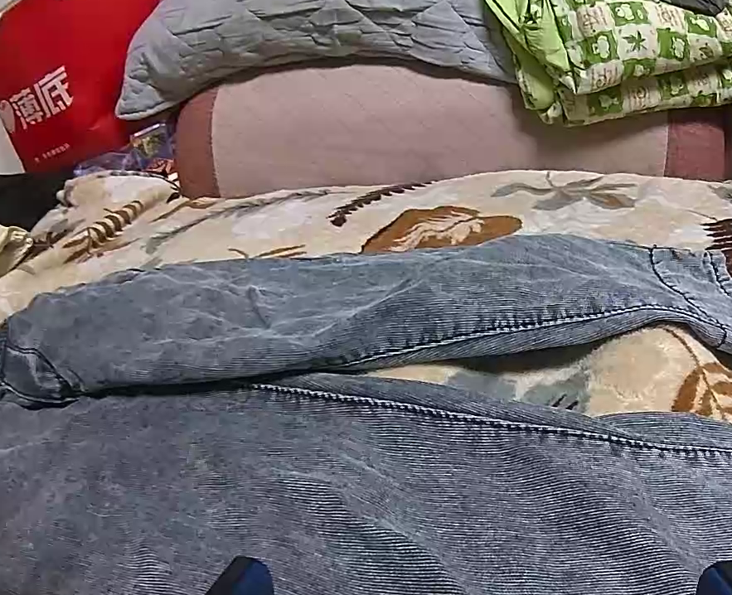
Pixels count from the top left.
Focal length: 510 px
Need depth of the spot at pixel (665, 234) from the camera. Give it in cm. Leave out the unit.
40.8

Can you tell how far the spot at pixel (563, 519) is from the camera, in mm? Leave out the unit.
174

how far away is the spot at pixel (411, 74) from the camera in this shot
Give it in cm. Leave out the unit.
62.4

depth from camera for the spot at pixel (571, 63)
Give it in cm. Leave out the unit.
50.0

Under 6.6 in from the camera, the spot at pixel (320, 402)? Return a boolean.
False

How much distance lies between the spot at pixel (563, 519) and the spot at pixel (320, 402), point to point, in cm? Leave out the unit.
13.6

